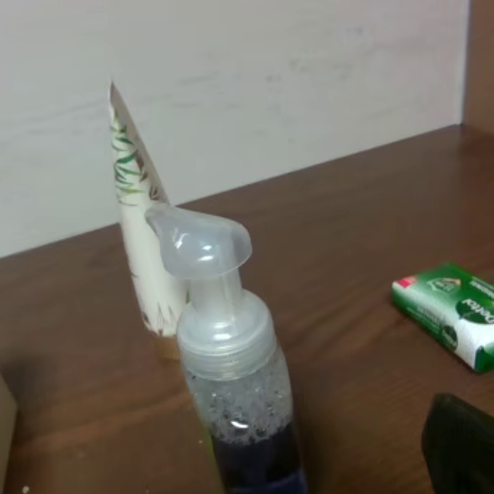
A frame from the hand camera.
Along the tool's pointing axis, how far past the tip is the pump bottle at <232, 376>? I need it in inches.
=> 2.9 in more.
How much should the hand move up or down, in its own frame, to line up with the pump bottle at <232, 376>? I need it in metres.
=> You'd move 0.046 m down.
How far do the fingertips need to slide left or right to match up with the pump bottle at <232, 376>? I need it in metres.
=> Best guess: 0.016 m to the right.
